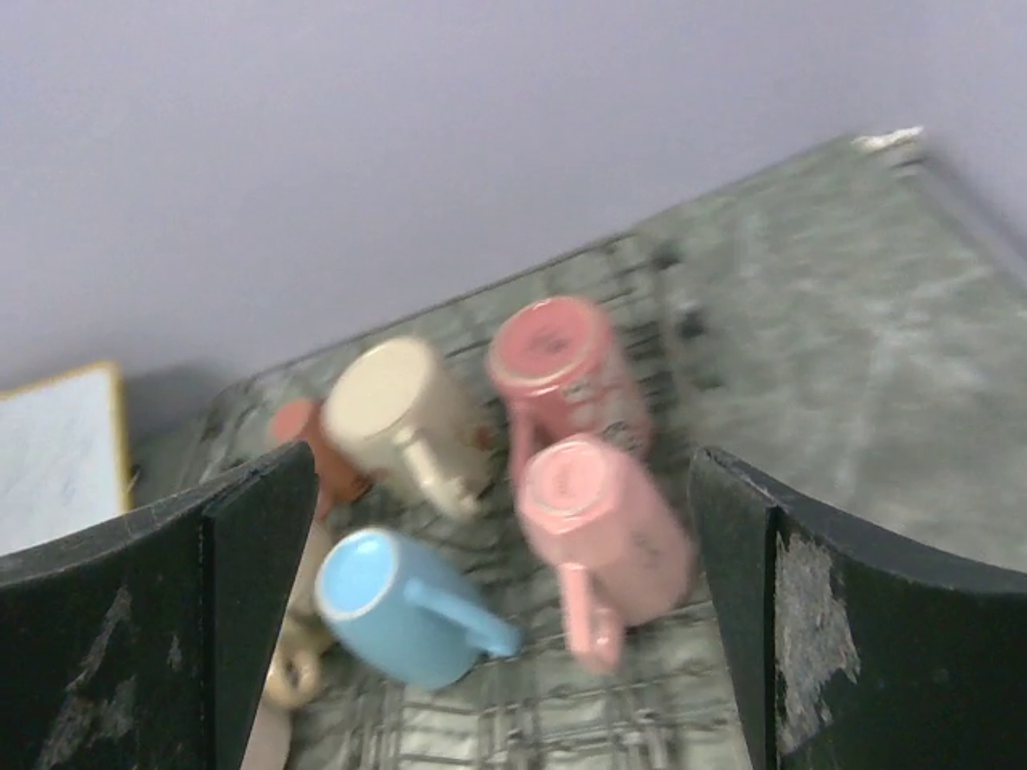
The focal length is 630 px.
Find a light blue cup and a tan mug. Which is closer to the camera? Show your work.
Light blue cup: at (390, 597), depth ≈ 36.2 cm
Tan mug: at (397, 413), depth ≈ 44.5 cm
Comparison: 36.2 < 44.5
Closer: light blue cup
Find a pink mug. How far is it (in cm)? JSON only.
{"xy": [597, 520], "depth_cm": 32.4}
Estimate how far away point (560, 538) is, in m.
0.329
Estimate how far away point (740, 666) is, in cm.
11.7
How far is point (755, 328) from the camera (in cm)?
50.9
